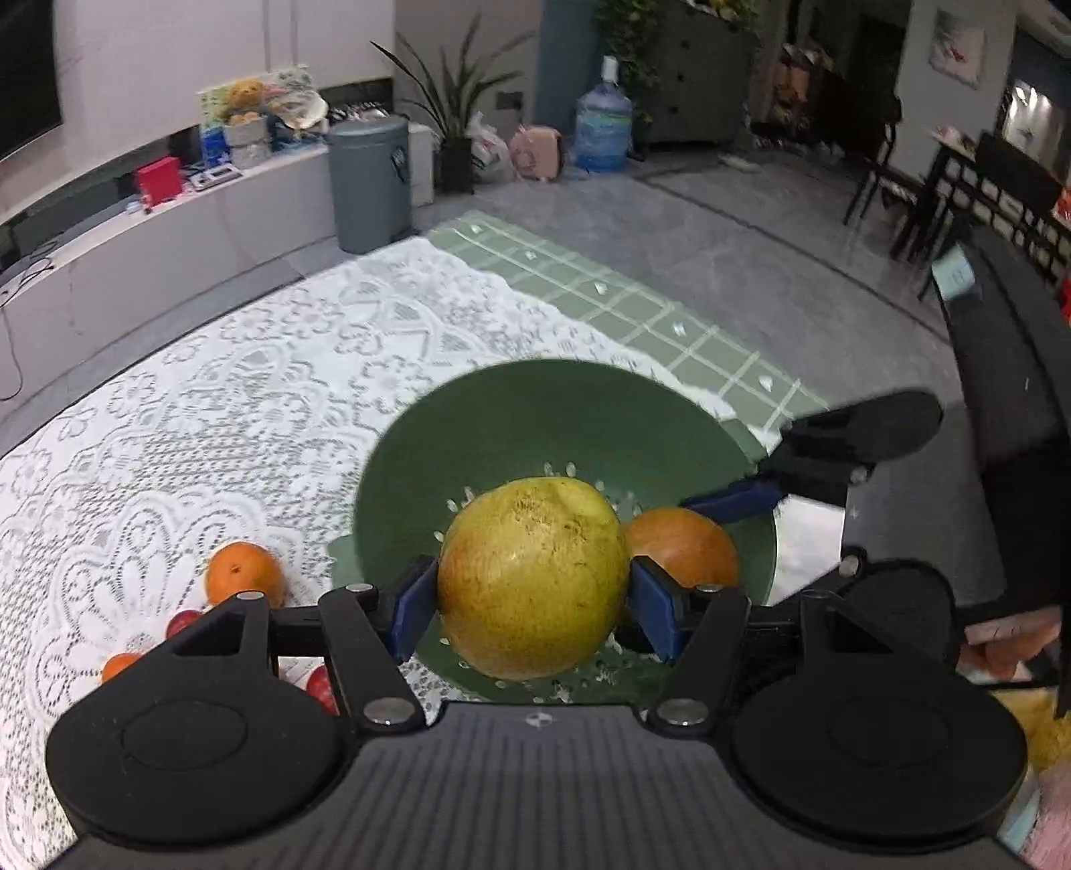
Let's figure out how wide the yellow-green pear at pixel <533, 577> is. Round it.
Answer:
5 centimetres
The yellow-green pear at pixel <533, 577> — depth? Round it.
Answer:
12 centimetres
